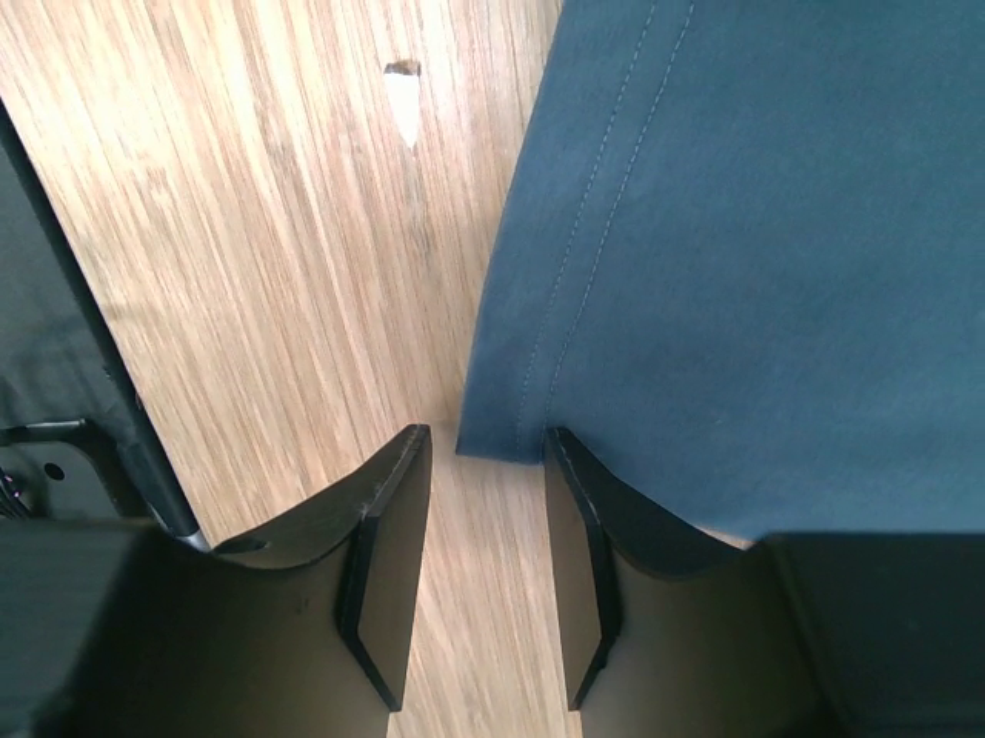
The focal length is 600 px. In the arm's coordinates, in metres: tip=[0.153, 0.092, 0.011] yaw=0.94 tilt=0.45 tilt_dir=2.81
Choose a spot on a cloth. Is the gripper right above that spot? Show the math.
Cloth: at (733, 292)
Going straight down, the gripper lands at: (487, 427)
Gap right in the picture ~ 0.054 m
Gap up in the picture ~ 0.040 m
Picture right, in the arm's axes = (cos(yaw), sin(yaw)) = (cos(0.94), sin(0.94)) = (0.590, 0.808)
Picture up, in the arm's axes = (-sin(yaw), cos(yaw)) = (-0.808, 0.590)
Move = gap right * picture right + gap up * picture up = 0.054 * (0.590, 0.808) + 0.040 * (-0.808, 0.590) = (0.000, 0.067) m
Target = tip + move = (0.153, 0.092) + (0.000, 0.067) = (0.153, 0.159) m
Length of the move = sqrt(0.000**2 + 0.067**2) = 0.067 m
Lined up (within 0.02 m)? 0.067 >= 0.02, so no
